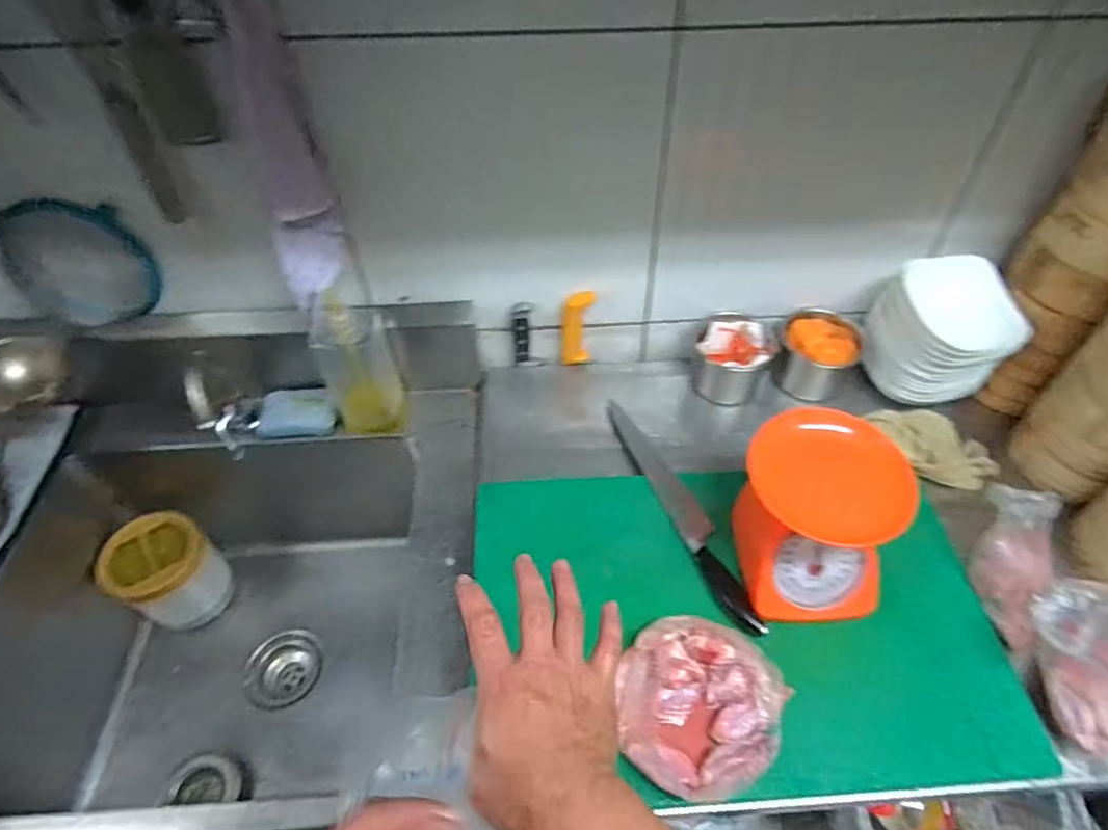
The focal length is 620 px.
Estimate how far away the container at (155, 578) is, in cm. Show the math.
Endpoints: (111, 533), (228, 605)
True size ≈ 24.3 cm
Apparent size = √((228 - 111)² + (605 - 533)²) = 137 px
Depth = focal length × true size / apparent size = 620 × 24.3 / 137 = 110.0 cm
